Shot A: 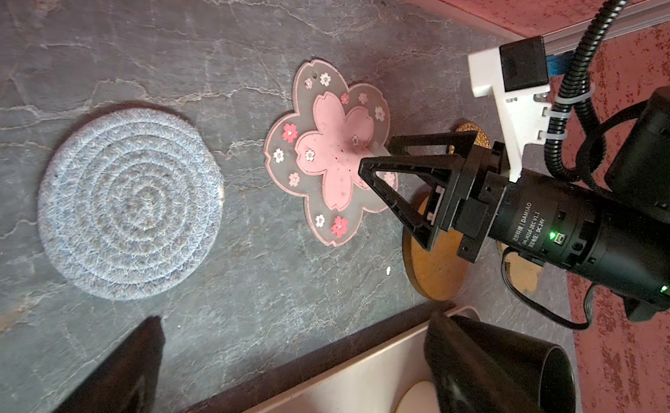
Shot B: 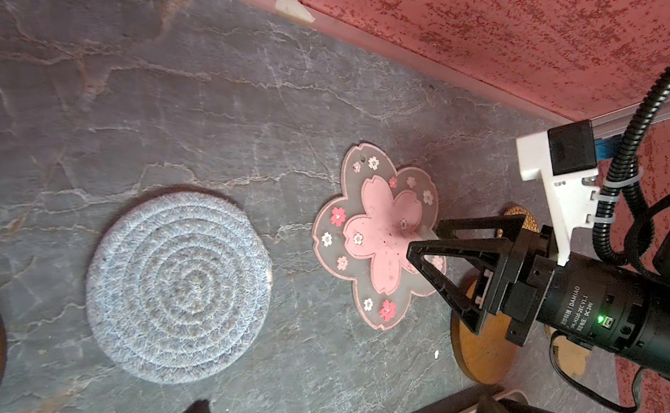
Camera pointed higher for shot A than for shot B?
no
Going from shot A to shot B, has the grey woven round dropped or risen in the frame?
dropped
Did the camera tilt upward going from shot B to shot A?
no
